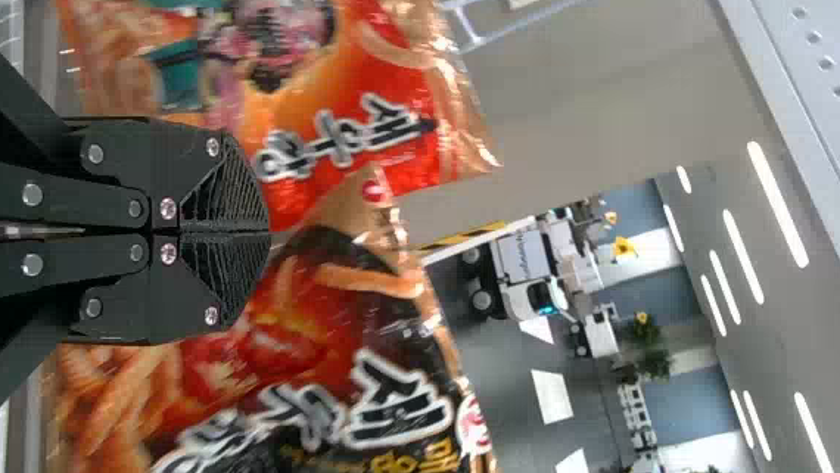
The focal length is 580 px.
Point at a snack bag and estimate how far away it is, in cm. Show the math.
Position in the image: (333, 397)
Edge pixels: (57, 427), (446, 332)
Size in the image = sqrt((446 - 57)**2 + (427 - 332)**2) = 400 px
Real size ~ 16.0 cm
Distance from the camera = focal length * real size / size in the image = 580 * 16.0 / 400 = 23.2 cm
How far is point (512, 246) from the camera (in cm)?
399.5
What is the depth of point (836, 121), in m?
0.27
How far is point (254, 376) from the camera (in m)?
0.26
